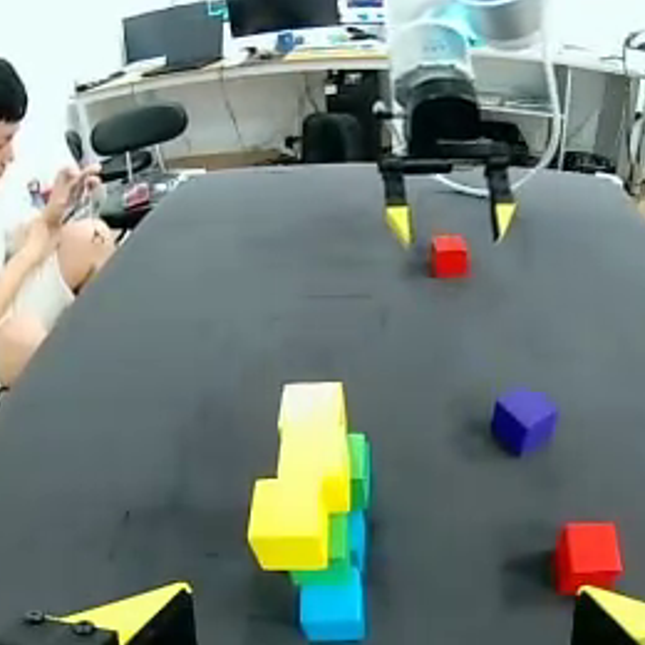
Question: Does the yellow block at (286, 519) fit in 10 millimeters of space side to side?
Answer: No.

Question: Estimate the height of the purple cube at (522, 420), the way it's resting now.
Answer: It stands 30 millimeters high.

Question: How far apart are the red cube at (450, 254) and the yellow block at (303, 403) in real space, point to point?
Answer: About 289 millimeters.

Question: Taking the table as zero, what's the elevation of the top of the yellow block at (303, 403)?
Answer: Its top is 90 millimeters up.

